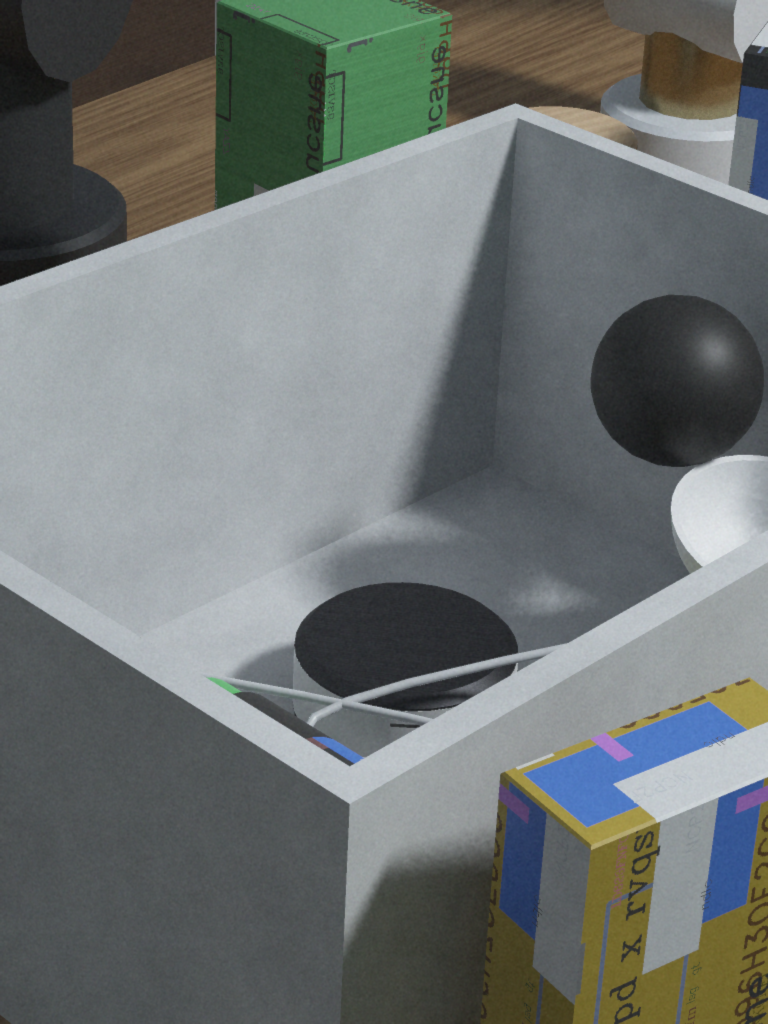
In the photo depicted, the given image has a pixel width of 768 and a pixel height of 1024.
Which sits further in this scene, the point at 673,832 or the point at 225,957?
the point at 225,957

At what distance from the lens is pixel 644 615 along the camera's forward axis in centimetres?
74.7

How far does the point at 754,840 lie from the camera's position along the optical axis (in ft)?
2.247

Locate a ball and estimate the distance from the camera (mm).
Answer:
(677, 380), 962 mm

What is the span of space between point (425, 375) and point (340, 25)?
152 millimetres

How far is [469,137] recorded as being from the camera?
1059mm

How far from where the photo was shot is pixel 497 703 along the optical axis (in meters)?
0.705

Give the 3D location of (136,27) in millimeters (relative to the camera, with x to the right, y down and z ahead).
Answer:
(-355, -695, 3692)

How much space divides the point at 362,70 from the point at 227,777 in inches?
18.07

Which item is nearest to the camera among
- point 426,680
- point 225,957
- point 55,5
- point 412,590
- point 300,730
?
point 225,957

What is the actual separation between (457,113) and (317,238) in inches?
21.40

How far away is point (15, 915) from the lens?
808 mm

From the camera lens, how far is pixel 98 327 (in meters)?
0.945

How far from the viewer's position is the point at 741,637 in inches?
30.78

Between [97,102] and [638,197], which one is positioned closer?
[638,197]

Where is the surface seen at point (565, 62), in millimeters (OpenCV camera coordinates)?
(114, -283, 1620)

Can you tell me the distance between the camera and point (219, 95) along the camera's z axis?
1.121 metres

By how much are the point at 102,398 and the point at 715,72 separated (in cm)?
59.3
